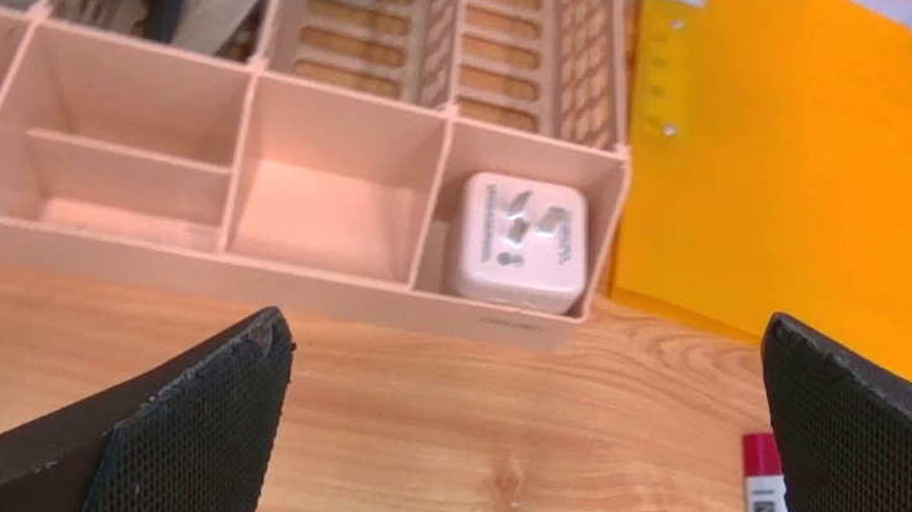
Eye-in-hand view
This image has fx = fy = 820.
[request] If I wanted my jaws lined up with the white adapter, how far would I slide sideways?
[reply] 0.4 cm to the left.
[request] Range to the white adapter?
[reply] About 35.7 cm.
